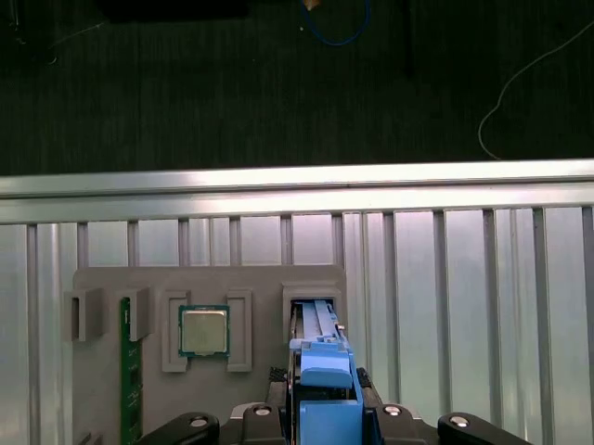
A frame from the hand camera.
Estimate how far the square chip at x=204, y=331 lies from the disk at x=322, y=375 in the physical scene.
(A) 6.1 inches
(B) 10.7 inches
A
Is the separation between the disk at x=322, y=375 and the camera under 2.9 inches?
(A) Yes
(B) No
B
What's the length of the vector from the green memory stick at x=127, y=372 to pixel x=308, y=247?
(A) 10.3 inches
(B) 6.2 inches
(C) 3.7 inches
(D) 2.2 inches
B
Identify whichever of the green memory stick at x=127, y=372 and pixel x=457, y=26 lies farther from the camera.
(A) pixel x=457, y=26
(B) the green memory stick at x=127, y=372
A
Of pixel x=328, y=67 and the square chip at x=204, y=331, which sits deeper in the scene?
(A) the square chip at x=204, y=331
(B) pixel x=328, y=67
B
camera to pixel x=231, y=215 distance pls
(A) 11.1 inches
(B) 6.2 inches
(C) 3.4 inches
A
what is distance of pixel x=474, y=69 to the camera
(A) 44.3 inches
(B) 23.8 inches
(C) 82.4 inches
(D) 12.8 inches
A
